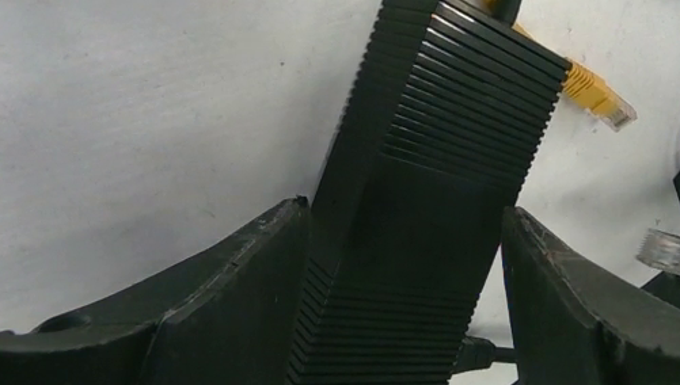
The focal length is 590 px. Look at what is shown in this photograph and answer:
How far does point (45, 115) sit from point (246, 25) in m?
0.054

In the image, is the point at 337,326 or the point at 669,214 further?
the point at 669,214

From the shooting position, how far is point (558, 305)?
8.2cm

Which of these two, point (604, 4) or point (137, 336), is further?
point (604, 4)

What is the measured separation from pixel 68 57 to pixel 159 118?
0.085 feet

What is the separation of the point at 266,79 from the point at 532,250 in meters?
0.098

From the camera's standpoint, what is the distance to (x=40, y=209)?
157 millimetres

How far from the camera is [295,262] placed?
0.141 metres

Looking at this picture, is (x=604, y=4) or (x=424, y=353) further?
(x=604, y=4)

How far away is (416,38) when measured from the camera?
164 mm

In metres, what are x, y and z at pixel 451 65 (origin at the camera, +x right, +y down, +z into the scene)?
(0.033, -0.038, 0.171)

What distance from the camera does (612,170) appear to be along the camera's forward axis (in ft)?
0.884

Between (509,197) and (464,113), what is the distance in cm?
4.0

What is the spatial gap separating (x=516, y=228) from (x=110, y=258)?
11.0 centimetres

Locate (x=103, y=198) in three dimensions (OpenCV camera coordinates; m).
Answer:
(-0.061, 0.001, 0.163)

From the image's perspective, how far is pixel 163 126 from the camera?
0.164 metres

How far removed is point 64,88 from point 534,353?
0.123 m

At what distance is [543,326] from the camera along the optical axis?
9.4 cm

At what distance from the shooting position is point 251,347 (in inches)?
4.30

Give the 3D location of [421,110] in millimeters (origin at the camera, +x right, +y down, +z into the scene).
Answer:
(24, -24, 171)

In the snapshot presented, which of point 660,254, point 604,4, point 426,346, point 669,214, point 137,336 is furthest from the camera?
point 669,214

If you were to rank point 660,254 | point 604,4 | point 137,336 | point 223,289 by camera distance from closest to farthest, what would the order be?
point 137,336
point 223,289
point 660,254
point 604,4

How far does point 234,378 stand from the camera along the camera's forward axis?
0.101 m
